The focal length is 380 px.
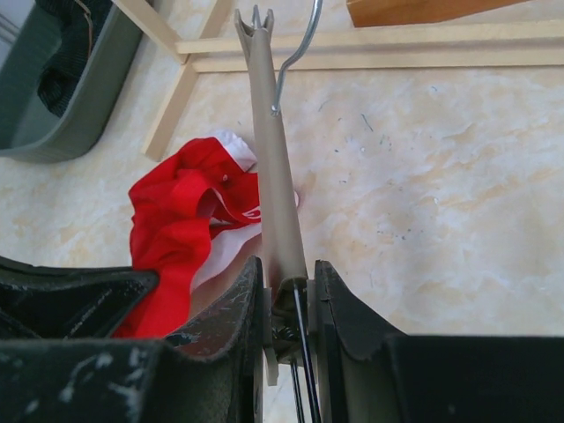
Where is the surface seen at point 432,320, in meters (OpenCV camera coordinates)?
(0.109, 0.079, 0.269)

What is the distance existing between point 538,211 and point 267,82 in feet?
0.69

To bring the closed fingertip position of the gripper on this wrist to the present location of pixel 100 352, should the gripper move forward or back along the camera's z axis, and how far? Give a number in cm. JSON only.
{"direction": "back", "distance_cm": 11.5}

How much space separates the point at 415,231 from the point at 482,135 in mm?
96

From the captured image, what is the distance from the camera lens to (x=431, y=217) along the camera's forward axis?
0.968 feet

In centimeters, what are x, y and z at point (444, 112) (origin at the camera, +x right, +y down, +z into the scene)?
(14.1, -8.6, 32.1)

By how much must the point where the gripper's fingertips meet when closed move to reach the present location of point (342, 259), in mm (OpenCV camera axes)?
(45, 19, 170)

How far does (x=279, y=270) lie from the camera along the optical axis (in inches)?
5.33

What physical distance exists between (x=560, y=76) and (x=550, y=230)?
0.13 metres

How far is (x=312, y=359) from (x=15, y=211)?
2.096ft

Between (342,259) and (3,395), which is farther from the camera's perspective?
(342,259)

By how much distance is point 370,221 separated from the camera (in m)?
0.32

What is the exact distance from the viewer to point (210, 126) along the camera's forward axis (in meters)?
0.46

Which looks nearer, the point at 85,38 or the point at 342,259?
the point at 342,259

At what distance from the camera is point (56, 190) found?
567 millimetres

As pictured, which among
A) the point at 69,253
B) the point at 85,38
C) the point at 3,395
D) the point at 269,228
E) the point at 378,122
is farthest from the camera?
the point at 85,38

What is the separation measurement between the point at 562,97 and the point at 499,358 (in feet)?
1.08

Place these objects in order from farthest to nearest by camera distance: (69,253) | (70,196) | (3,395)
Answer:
(70,196) > (69,253) > (3,395)

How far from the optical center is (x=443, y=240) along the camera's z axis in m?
0.28

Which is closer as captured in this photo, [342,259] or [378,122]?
[342,259]

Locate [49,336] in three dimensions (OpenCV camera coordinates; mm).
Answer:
(-153, 82, 259)

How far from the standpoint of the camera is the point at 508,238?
263 millimetres

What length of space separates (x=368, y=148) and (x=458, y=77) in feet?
0.33

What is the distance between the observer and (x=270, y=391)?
0.31m

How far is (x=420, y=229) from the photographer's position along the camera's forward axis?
0.30 metres

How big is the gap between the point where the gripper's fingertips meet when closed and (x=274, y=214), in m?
0.02

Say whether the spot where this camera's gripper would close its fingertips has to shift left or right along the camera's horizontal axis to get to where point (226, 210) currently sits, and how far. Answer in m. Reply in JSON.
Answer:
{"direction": "left", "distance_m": 0.053}
